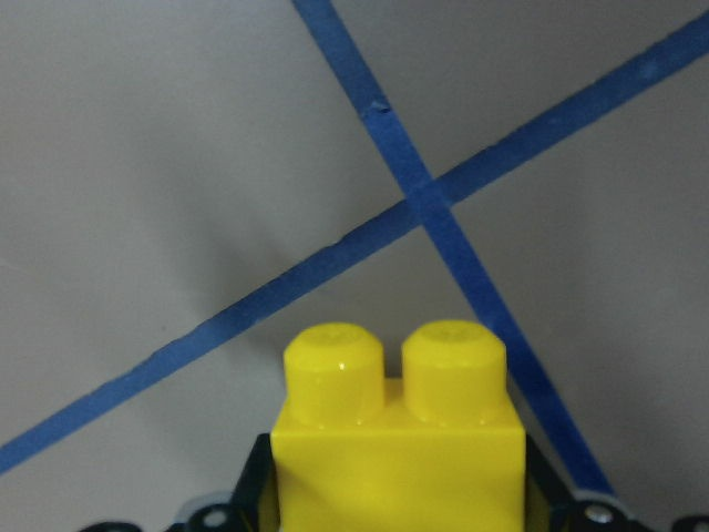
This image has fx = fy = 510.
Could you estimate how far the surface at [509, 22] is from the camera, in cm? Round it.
15 cm.
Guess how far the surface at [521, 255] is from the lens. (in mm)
166 mm.
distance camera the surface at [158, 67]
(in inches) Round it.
6 in.
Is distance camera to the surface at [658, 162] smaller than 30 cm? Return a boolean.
True
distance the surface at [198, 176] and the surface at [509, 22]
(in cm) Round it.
11 cm.
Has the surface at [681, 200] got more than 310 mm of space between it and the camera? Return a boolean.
False
